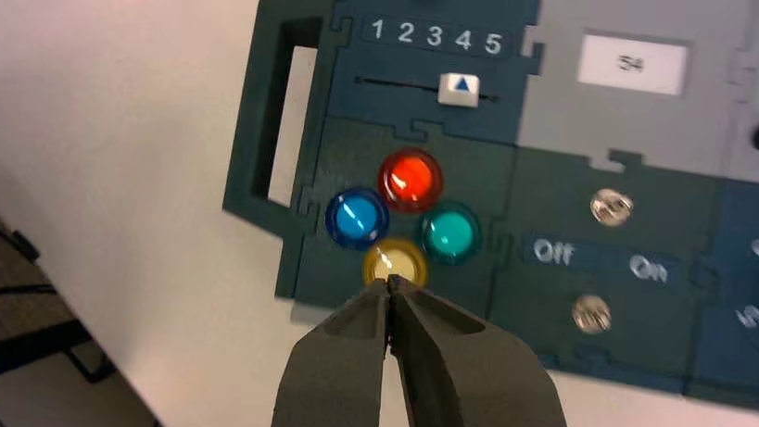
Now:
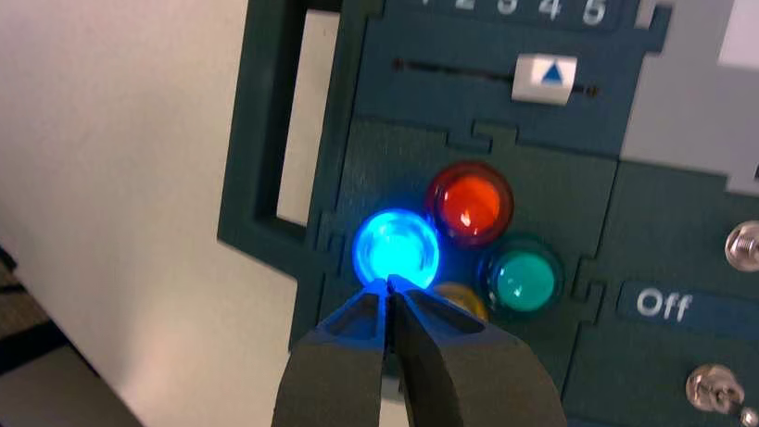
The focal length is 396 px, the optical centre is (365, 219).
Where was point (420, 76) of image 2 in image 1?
[374, 88]
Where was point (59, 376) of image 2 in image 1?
[54, 378]
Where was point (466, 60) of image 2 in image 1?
[407, 77]
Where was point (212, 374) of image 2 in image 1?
[207, 348]
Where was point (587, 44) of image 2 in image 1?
[488, 67]
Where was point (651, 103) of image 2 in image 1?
[535, 107]
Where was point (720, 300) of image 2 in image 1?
[592, 247]
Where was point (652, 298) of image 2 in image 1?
[545, 247]
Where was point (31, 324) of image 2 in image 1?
[30, 329]
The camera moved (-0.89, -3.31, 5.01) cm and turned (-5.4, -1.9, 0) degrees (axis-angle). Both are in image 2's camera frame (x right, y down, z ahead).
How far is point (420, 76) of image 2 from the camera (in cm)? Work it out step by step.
In image 1: (374, 88)
Lens distortion: small
With the camera's turn undone = (374, 88) rotated by (5.4, 1.9, 0) degrees = (388, 45)
Shift in x = 388 - 420 = -32 px
Pixels from centre = 388 - 365 = 23 px
Depth = (focal length · move right - pixels from centre · move ahead) / shift = (396 · (-0.89) - 23 · 5.01) / (-32) = (-352.44 - 115.23) / (-32) = -467.67 / (-32) = 14.6 cm
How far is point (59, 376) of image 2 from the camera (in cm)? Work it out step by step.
In image 1: (54, 378)
Lens distortion: small
With the camera's turn undone = (54, 378) rotated by (5.4, 1.9, 0) degrees = (84, 333)
Shift in y = 333 - 376 = -43 px
Pixels from centre = 333 - 219 = 114 px
Depth = (focal length · move down - pixels from centre · move ahead) / shift = (396 · (-3.31) - 114 · 5.01) / (-43) = (-1310.76 - 571.14) / (-43) = -1881.9 / (-43) = 43.8 cm
